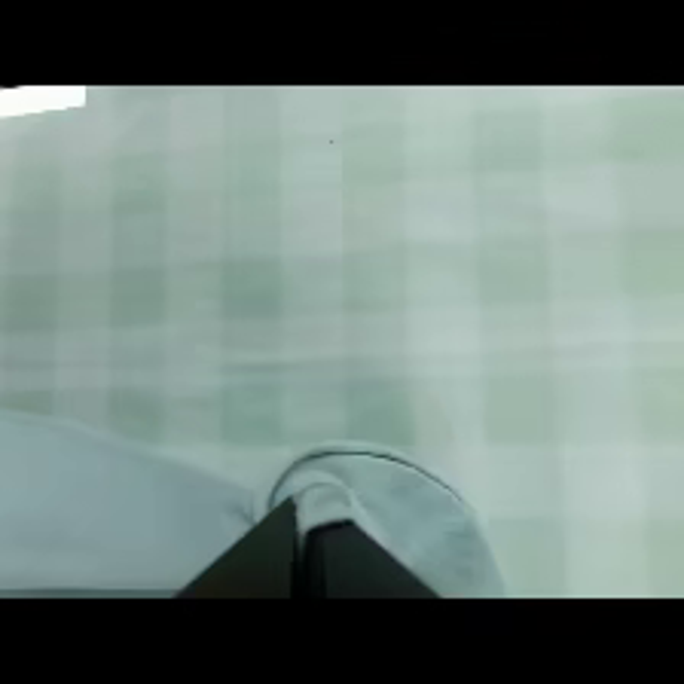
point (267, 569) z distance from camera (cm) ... 14
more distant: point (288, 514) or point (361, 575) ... point (288, 514)
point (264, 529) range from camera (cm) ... 17
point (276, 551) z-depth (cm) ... 15
